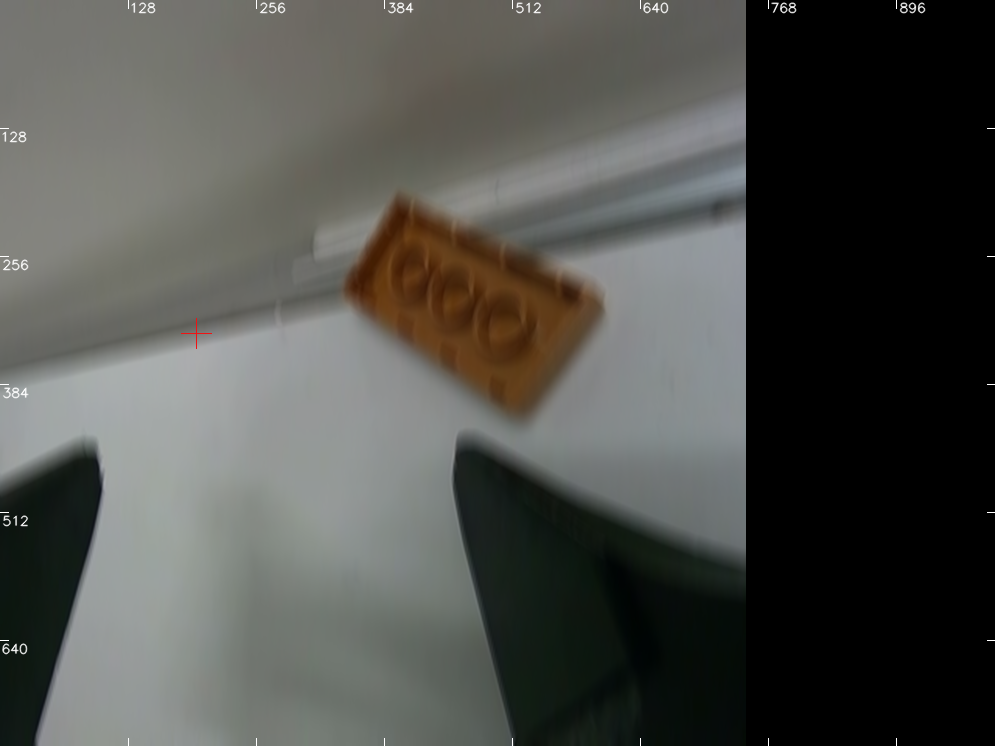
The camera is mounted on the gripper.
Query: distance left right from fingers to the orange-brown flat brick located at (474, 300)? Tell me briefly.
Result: It comes to 5.0cm right.
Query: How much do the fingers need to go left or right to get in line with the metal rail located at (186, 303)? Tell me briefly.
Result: 4.5cm left or so.
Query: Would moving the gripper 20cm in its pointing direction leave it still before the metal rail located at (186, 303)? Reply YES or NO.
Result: NO
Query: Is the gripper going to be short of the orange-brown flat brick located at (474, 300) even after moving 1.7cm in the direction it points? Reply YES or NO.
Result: YES
